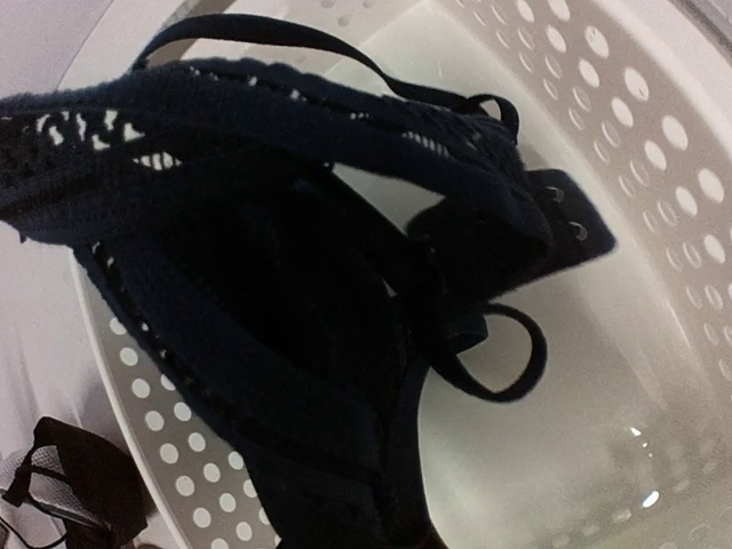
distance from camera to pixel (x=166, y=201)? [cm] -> 5.2 centimetres.
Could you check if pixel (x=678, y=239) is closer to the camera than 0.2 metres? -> Yes.
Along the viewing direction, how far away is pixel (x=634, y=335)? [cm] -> 12.6 centimetres.
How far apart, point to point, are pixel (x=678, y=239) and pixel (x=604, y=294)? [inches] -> 1.7 inches.
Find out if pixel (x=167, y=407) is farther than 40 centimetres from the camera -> No.
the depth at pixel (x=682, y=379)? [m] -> 0.116 metres.
